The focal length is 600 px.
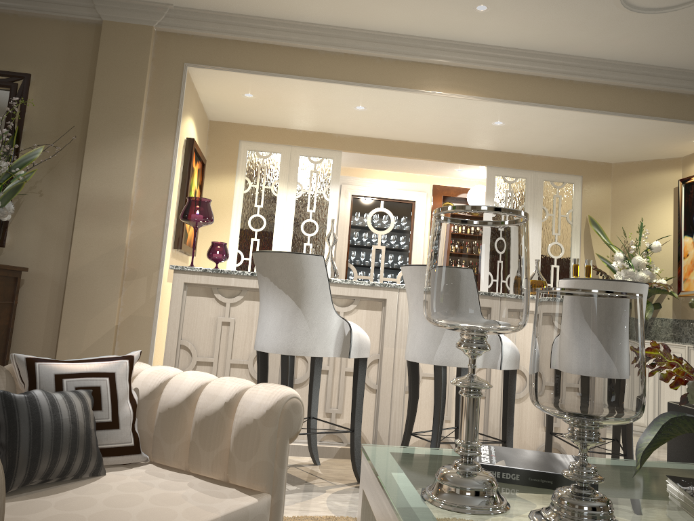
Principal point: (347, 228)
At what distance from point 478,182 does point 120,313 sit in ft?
13.6

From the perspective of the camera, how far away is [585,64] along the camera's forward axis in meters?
3.76

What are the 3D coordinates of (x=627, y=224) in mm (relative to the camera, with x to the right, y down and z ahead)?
(2225, -27, 4764)

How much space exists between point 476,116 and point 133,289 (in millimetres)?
2432

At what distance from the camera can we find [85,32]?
3.50 metres

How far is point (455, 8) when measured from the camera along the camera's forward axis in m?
3.25

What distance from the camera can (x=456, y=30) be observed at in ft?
11.6

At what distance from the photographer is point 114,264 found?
10.8 ft

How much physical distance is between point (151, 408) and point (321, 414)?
1.66 meters

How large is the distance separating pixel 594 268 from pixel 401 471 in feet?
12.4

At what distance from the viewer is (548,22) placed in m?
3.32

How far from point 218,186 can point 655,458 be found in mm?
3404

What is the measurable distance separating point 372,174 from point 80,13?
3.40 meters

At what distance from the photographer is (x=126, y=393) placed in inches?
53.7

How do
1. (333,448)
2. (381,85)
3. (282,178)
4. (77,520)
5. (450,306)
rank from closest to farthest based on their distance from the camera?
1. (77,520)
2. (450,306)
3. (333,448)
4. (381,85)
5. (282,178)

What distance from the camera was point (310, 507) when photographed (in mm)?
2198

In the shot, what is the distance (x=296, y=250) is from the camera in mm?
4575

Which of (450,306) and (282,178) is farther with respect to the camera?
(282,178)

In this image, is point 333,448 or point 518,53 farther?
point 518,53

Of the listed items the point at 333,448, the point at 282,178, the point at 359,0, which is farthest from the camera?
the point at 282,178

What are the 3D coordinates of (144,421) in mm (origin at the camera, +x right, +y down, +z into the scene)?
(-482, 459, 1425)

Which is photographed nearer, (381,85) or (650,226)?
(381,85)

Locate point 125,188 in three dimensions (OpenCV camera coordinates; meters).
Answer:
(-1.24, -0.22, 3.36)
